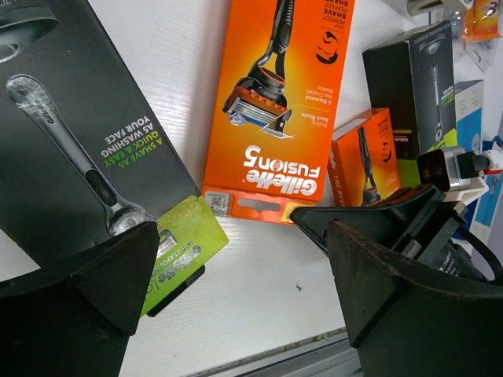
### After a 7 cm push forward along its pointing axis, is the end effector still shy of the orange cardboard Gillette razor box at pixel (x=285, y=45)? Yes or no?
Yes

### left or right for the orange cardboard Gillette razor box at pixel (x=285, y=45)
That's right.

